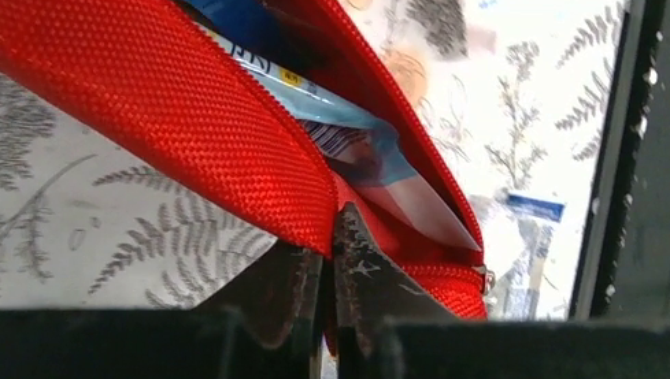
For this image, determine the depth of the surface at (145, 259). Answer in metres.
~0.238m.
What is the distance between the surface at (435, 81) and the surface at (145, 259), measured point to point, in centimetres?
~14.4cm.
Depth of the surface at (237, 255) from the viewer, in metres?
~0.250m.
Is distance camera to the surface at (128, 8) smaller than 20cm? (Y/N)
Y.
